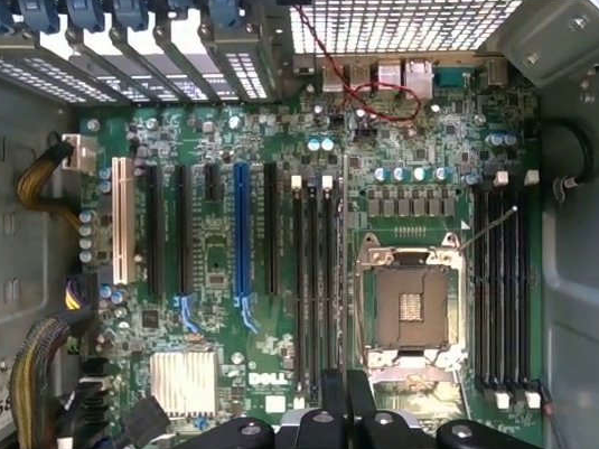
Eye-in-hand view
When you look at this photo, can you tell me which of the two, the spot at pixel (217, 379) or the spot at pixel (413, 50), is positioned farther away from the camera that took it?
Answer: the spot at pixel (217, 379)
Assess if the spot at pixel (108, 226) is at a larger distance from the camera than the spot at pixel (339, 48).
Answer: yes
Please report the distance between the lens and the spot at pixel (20, 80).
Answer: 24.8 centimeters
Need depth of the spot at pixel (84, 197) from the camera.
Answer: 31.4 centimeters
If I'm looking through this camera, how far away is the spot at pixel (583, 437)?
Answer: 26.0 centimeters
what's the real distance the spot at pixel (413, 50) to the spot at pixel (339, 48)
Answer: 4.6 centimeters
If you stretched a string from the spot at pixel (217, 379) straight to the spot at pixel (84, 197), how long would it be?
Answer: 15.9 centimeters
Please give distance of the spot at pixel (583, 437) from the spot at pixel (20, 80).
Answer: 38.9 centimeters
